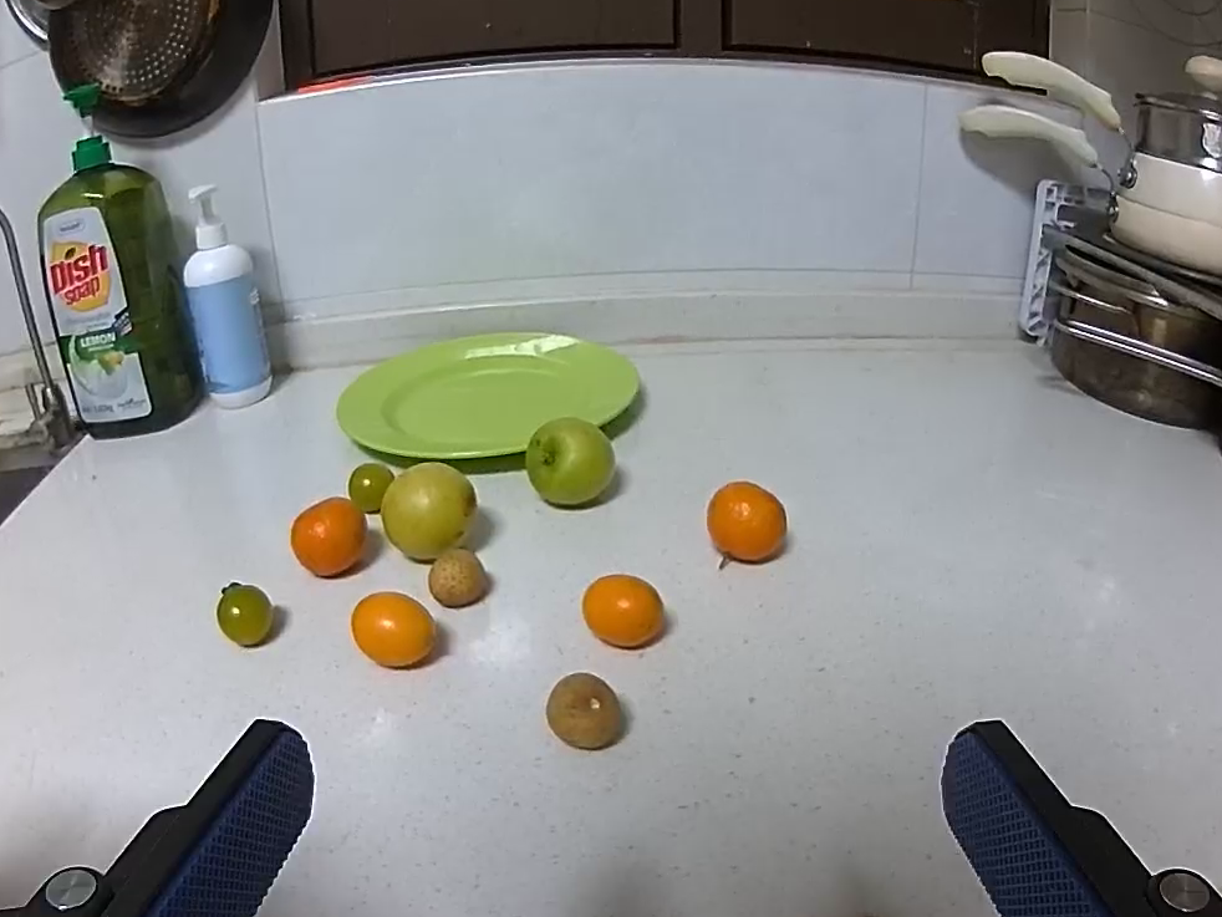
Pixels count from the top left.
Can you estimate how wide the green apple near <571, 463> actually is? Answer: 5.0 cm
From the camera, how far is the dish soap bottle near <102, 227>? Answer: 45.1 cm
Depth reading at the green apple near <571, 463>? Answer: 41.0 cm
